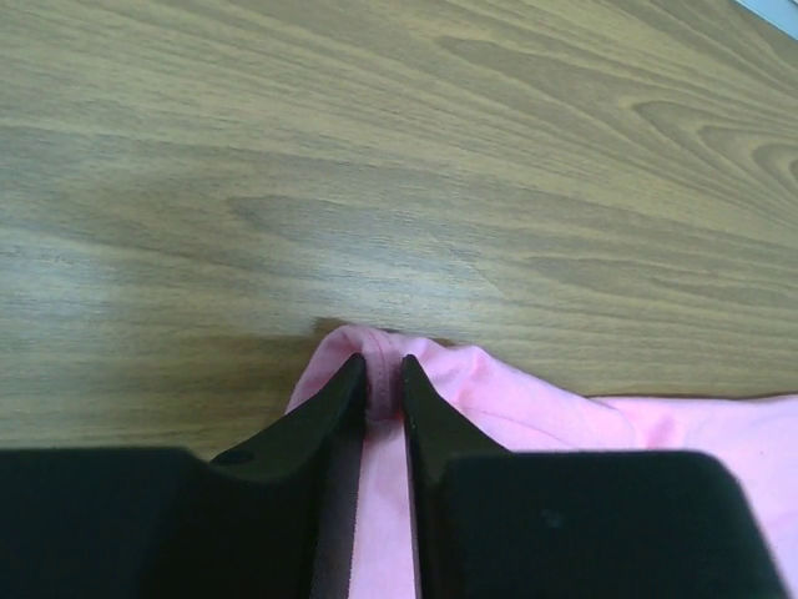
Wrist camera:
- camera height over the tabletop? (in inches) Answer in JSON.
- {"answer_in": 6.2}
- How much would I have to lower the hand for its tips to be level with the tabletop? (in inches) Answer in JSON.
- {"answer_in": 0.8}
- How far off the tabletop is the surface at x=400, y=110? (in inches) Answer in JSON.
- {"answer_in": 0.0}
